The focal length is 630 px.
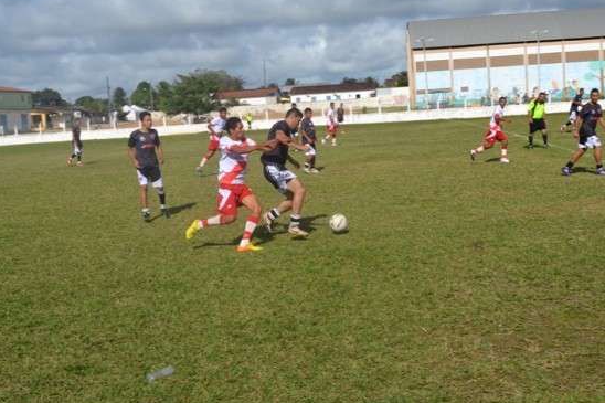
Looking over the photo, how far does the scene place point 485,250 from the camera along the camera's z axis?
317 inches

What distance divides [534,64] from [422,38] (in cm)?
1361

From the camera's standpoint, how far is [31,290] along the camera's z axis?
24.1ft

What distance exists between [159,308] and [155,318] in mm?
286

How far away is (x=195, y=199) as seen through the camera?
14.5 m

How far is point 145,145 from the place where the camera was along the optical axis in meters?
11.9

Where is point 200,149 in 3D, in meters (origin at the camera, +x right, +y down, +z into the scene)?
(-5.32, -2.71, 32.96)

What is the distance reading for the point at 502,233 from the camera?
887 cm

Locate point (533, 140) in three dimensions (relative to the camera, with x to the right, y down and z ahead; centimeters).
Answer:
(915, -240, 2501)

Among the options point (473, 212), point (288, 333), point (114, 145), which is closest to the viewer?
point (288, 333)

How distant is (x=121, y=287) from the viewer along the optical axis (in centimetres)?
730

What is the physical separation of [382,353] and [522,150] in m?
17.5

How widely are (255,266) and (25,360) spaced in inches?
125

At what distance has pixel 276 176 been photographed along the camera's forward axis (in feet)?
31.6

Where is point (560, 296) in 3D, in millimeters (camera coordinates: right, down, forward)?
(2520, 928, 6185)

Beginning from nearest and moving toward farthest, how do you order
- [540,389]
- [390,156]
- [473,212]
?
1. [540,389]
2. [473,212]
3. [390,156]

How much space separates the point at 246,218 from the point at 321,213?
1462mm

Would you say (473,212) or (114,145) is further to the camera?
(114,145)

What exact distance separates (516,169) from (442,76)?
62.5m

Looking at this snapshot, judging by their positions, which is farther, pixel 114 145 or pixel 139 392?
pixel 114 145

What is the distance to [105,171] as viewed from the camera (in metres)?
22.9

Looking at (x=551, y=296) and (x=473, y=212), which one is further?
(x=473, y=212)

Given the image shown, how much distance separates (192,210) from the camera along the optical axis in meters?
12.9
